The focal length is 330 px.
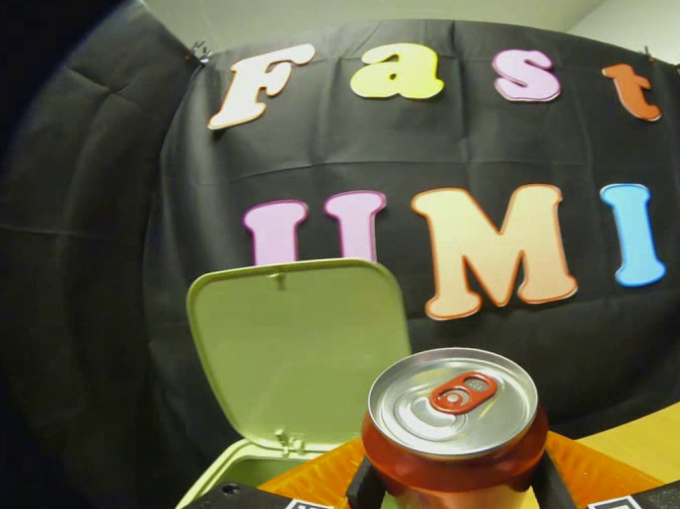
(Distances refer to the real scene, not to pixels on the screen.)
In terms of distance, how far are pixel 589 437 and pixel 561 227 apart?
0.52 m

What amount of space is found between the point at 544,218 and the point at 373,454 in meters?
0.64

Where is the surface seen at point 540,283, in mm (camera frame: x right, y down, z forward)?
(393, 65, 540)

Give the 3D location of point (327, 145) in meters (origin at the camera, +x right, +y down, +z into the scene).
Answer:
(-0.042, -0.266, 0.669)

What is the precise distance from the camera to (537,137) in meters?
0.58

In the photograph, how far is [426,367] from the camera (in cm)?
10.0

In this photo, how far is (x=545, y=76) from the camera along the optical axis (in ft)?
1.94

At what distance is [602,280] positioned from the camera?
501mm

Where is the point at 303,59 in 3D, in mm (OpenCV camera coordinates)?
(-166, -605, 744)

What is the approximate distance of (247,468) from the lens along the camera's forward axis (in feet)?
0.79

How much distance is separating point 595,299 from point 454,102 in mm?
607

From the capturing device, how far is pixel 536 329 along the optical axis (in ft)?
1.76

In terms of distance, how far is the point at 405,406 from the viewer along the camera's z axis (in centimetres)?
8.8

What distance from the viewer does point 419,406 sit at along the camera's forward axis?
0.09m

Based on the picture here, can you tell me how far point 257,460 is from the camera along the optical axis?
0.819 ft

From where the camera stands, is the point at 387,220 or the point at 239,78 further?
the point at 239,78

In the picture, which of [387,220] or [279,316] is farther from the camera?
[387,220]

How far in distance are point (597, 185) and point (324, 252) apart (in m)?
0.62

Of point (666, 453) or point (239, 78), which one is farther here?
point (239, 78)

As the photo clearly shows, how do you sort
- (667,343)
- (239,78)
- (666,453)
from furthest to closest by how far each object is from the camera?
(239,78) > (667,343) > (666,453)

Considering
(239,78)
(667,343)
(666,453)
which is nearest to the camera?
(666,453)

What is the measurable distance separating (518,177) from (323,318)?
1.854 ft

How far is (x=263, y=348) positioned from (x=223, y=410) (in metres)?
0.10
